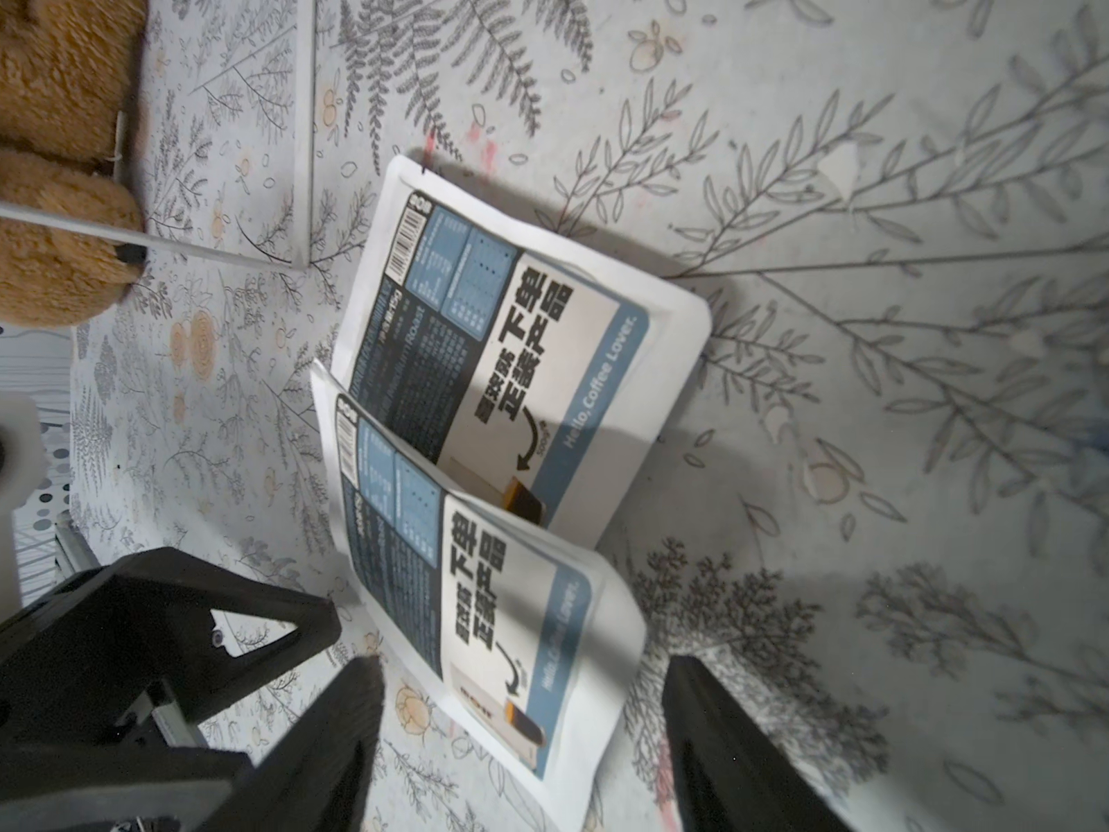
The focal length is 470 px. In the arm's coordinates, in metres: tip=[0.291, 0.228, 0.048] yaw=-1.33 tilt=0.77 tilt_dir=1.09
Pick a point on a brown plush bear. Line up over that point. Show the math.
Brown plush bear: pixel (4, 76)
Where the gripper would land: (553, 660)
Error right in the image ≈ -0.359 m
Error up in the image ≈ 0.242 m
Image right, in the arm's axes = (cos(yaw), sin(yaw)) = (cos(-1.33), sin(-1.33)) = (0.238, -0.971)
Image up, in the arm's axes = (-sin(yaw), cos(yaw)) = (0.971, 0.238)
Move = error right × image right + error up × image up = -0.359 × (0.238, -0.971) + 0.242 × (0.971, 0.238) = (0.150, 0.406) m
Target = tip + move = (0.291, 0.228) + (0.150, 0.406) = (0.441, 0.634) m
Length of the move = √(0.150² + 0.406²) = 0.433 m
Already lined up (within 0.02 m)? 0.433 ≥ 0.02, so no
